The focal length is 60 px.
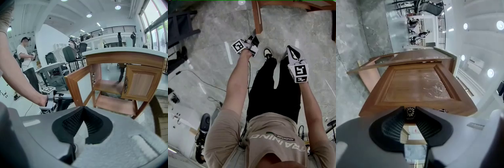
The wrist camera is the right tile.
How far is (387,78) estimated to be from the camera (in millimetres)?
182

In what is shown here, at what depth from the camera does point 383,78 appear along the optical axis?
0.184 meters

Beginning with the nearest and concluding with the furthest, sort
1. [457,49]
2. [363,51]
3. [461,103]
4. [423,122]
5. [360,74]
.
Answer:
1. [423,122]
2. [461,103]
3. [360,74]
4. [363,51]
5. [457,49]

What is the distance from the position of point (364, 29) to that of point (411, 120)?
0.890 meters

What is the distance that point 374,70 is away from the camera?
1.498 feet

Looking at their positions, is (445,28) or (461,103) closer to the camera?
(461,103)

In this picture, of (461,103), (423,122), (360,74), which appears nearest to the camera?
(423,122)

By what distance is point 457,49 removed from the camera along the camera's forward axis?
15.238 ft

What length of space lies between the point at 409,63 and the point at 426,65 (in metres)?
0.086

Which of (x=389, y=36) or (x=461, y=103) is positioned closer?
(x=461, y=103)

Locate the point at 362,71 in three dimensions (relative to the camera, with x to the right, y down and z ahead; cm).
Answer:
(-42.1, -8.4, 31.8)

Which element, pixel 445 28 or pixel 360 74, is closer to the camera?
pixel 360 74

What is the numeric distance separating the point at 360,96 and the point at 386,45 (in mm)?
587

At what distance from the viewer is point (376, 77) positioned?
1.615 feet

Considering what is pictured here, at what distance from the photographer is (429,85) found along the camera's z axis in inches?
6.82

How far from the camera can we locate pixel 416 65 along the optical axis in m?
0.281

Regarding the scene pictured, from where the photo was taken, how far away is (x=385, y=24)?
382 mm

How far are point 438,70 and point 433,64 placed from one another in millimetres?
75

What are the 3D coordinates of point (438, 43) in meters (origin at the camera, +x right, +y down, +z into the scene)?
(1.716, -3.368, 4.489)

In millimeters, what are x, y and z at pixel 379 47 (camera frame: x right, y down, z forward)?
(-436, -404, 510)

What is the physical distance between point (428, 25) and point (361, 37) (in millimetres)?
5658

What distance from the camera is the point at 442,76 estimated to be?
0.645ft

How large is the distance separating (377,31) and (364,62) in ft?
1.203
